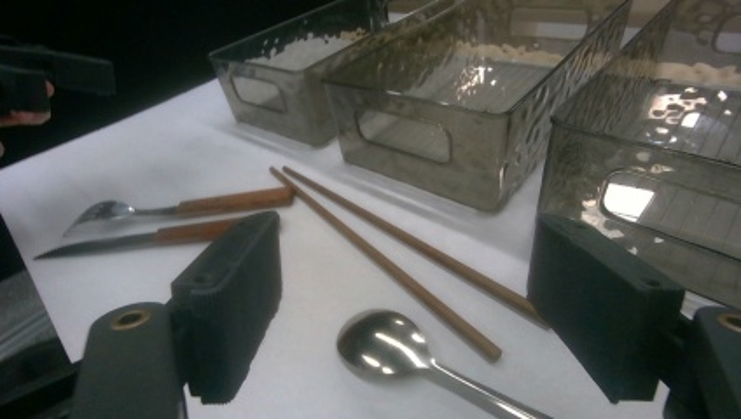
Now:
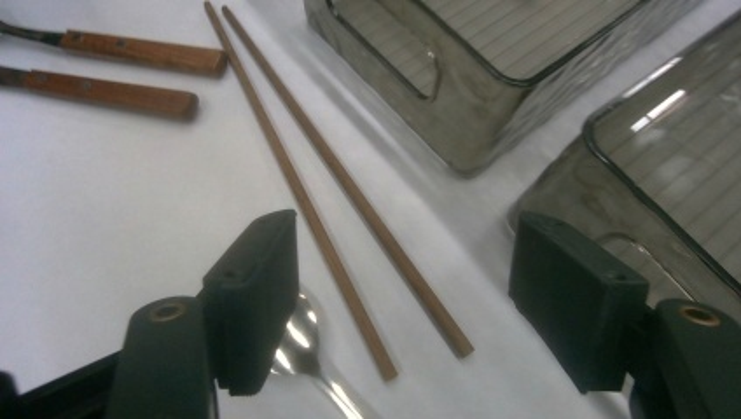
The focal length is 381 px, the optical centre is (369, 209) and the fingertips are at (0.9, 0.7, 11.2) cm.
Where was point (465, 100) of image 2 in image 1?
[472, 151]
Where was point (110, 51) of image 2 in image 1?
[212, 206]
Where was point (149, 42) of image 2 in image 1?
[238, 194]
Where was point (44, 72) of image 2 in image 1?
[167, 228]
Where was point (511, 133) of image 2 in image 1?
[511, 169]
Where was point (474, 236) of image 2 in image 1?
[517, 247]
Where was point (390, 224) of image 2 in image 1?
[450, 255]
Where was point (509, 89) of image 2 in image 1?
[497, 122]
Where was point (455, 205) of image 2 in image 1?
[493, 232]
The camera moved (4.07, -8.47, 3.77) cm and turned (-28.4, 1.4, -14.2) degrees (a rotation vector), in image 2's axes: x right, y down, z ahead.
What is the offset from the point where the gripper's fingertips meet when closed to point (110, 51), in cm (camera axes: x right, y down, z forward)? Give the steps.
Same point in image 1: (212, 206)
Lens distortion: small
With the camera's turn undone = (212, 206) rotated by (28.4, -1.4, 14.2) degrees = (206, -51)
Shift in y = -51 − 51 = -102 px
Pixels from centre = -51 − 209 = -260 px
Depth = (focal length × move down − pixels from centre × move ahead) / shift = (381 × (-8.47) − (-260) × 3.77) / (-102) = (-3227.07 − (-980.2)) / (-102) = -2246.87 / (-102) = 22.0 cm
Right of the camera ≈ -15.1 cm
Down from the camera ≈ -9.3 cm
Offset = (right, down, depth) − fingertips = (-15.1, -9.3, 22.0) − (0.9, 0.7, 11.2) = (-16.0, -10.0, 10.8) cm
Is that point where the fingertips would close? no
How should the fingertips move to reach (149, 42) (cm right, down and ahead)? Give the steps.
Same point in image 1: (238, 194)
Lens distortion: small
With the camera's turn undone = (238, 194) rotated by (28.4, -1.4, 14.2) degrees = (238, -59)
Shift in y = -59 − 42 = -101 px
Pixels from centre = -59 − 209 = -268 px
Depth = (focal length × move down − pixels from centre × move ahead) / shift = (381 × (-8.47) − (-268) × 3.77) / (-101) = (-3227.07 − (-1010.36)) / (-101) = -2216.71 / (-101) = 21.9 cm
Right of the camera ≈ -12.8 cm
Down from the camera ≈ -9.8 cm
Offset = (right, down, depth) − fingertips = (-12.8, -9.8, 21.9) − (0.9, 0.7, 11.2) = (-13.7, -10.5, 10.7) cm
Is that point where the fingertips would close? no
